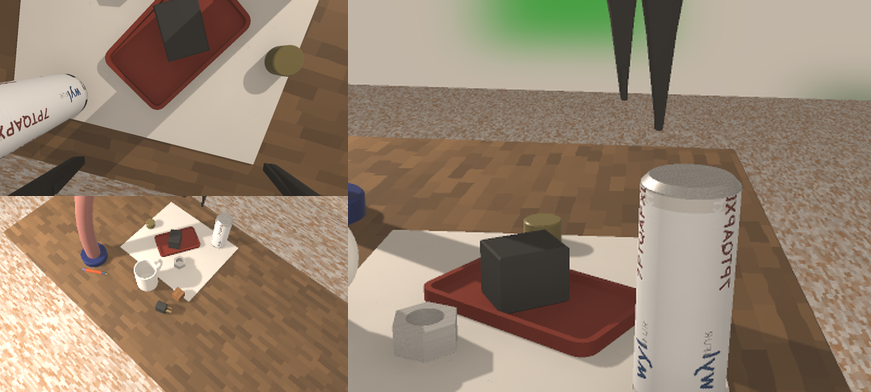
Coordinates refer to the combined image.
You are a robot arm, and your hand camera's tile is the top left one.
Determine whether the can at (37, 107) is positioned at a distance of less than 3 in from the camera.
nope

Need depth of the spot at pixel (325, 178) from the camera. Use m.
0.262 m

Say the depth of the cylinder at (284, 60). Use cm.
20.4 cm

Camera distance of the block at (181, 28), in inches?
6.9 in

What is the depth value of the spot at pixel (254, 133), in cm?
24.5 cm

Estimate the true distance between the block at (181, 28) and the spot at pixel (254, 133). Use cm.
16.3 cm

